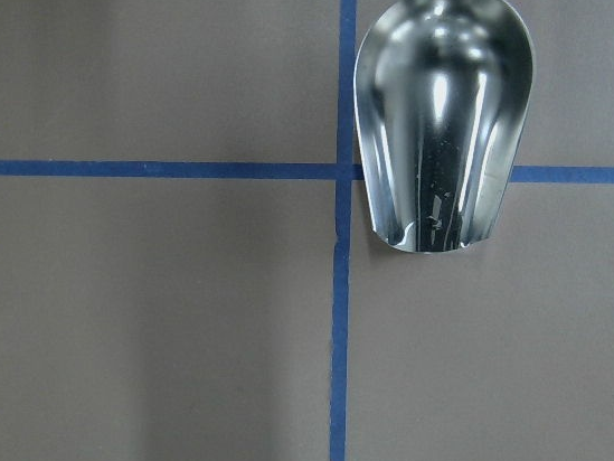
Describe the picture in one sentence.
A shiny metal scoop lies on a grey-brown surface marked with crossing blue lines.

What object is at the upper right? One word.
Scoop

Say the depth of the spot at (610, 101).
0.314 metres

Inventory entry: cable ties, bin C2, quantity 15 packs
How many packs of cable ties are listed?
The entry lists 15 packs of cable ties.

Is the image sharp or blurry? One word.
Sharp

